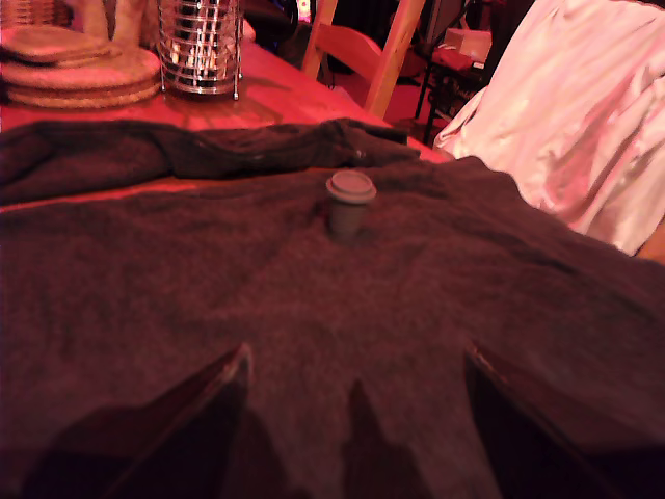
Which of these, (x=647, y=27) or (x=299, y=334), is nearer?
(x=299, y=334)

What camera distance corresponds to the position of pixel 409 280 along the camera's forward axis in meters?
0.30

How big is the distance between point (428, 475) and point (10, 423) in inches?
6.75

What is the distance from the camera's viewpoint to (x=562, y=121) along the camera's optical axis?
56.5cm

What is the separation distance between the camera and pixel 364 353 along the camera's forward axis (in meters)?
0.24

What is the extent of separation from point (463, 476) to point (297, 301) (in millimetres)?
125

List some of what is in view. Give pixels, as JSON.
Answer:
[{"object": "wire mesh pen holder", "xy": [200, 46]}]

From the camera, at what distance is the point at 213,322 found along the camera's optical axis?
25.1 cm

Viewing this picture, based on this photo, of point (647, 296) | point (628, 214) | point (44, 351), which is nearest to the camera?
point (44, 351)

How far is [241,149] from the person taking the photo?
378mm

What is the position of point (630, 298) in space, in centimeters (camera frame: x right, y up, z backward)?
(19.5, -3.0, -31.2)

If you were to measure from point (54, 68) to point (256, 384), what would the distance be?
43.4 cm

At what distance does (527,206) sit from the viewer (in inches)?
16.16

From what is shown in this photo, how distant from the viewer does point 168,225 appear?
322 millimetres

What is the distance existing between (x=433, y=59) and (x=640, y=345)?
2.12 m

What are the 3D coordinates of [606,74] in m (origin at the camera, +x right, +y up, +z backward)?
(0.302, 0.201, -0.526)

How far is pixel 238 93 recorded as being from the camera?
598mm

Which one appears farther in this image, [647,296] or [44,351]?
[647,296]
